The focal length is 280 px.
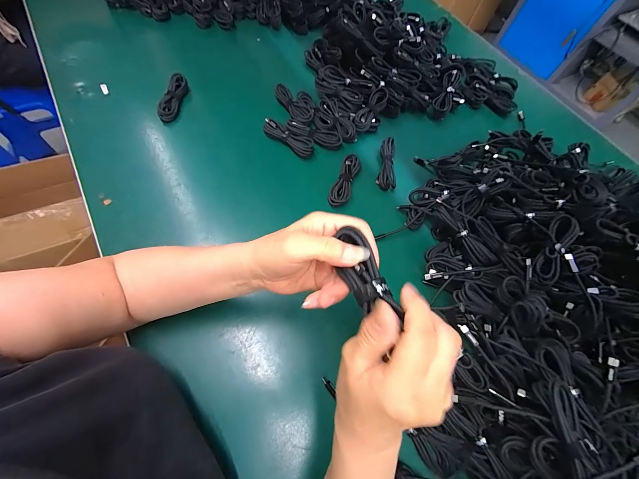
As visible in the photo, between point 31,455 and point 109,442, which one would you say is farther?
point 109,442

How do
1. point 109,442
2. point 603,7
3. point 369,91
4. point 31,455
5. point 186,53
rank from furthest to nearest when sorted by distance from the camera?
1. point 603,7
2. point 186,53
3. point 369,91
4. point 109,442
5. point 31,455

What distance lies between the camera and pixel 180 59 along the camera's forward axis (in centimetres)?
62.8

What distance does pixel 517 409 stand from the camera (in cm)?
29.6

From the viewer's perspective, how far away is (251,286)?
0.274 metres

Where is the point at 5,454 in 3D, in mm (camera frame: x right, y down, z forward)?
(-179, 123, 158)

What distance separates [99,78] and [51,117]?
0.959 metres

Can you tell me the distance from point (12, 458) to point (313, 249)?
0.216 m

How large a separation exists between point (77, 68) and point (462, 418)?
89.5 cm

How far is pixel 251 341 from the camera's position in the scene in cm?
37.8

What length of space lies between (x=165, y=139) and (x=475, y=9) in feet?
7.918

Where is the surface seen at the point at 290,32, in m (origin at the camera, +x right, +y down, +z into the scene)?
(-0.073, -0.523, 0.701)

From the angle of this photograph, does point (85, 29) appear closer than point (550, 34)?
Yes

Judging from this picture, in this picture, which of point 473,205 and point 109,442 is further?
point 473,205

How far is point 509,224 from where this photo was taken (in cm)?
42.1

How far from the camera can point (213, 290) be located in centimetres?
28.8

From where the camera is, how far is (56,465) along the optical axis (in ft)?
0.567

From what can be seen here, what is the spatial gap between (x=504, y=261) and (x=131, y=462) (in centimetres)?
46.0

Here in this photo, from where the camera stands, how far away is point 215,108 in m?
0.624

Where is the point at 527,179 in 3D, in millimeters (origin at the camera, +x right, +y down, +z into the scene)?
(332, -96, 443)

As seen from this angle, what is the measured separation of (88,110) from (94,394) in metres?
0.547

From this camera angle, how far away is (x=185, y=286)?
28.7 cm

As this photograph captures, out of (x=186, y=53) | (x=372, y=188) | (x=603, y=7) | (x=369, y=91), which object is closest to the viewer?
(x=372, y=188)
